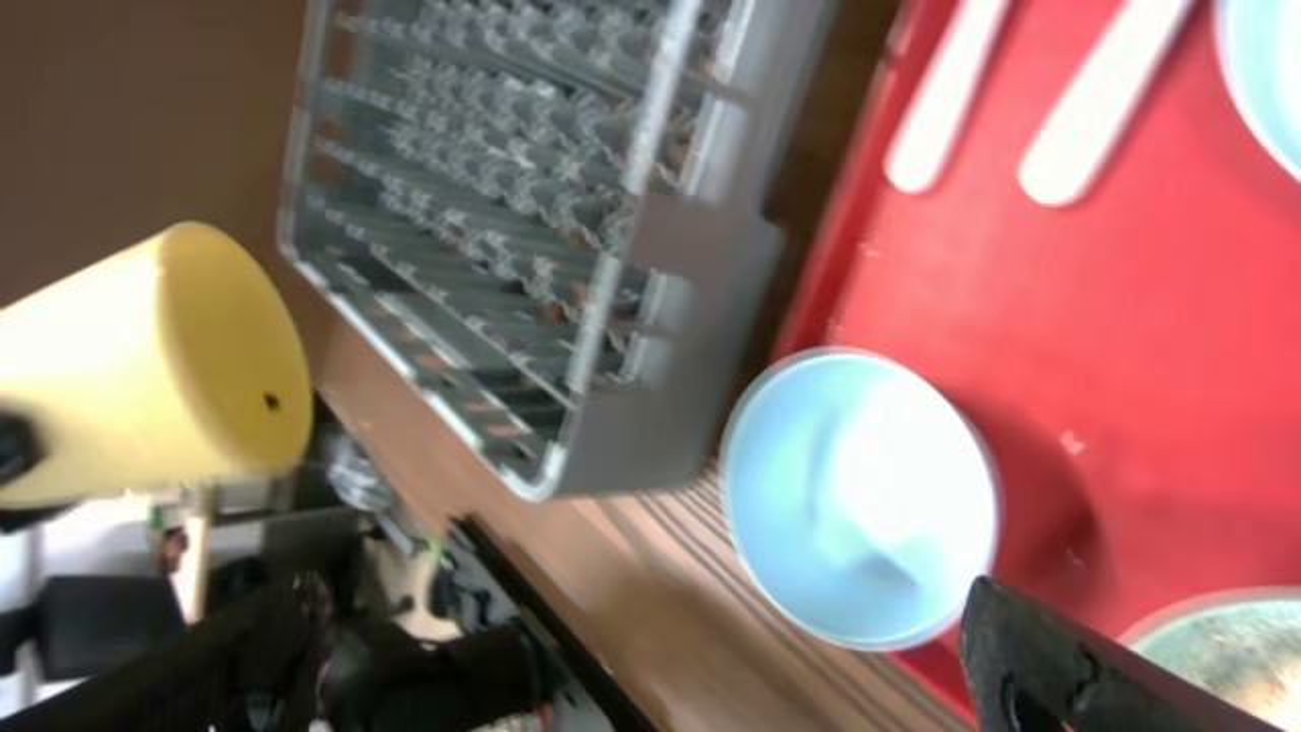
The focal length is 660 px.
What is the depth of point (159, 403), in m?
0.18
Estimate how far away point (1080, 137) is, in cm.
24.4
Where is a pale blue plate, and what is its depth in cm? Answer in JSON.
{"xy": [1257, 57], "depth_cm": 20.6}
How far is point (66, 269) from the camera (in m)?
0.66
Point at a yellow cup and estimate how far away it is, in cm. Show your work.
Location: (155, 379)
Opposite edges: (128, 249), (160, 485)
Span in the image = √((160 − 128)² + (485 − 249)²) = 238 px
Physical span ≈ 7.1 cm
Depth = focal length × physical span ÷ span in the image = 660 × 7.1 ÷ 238 = 19.7 cm
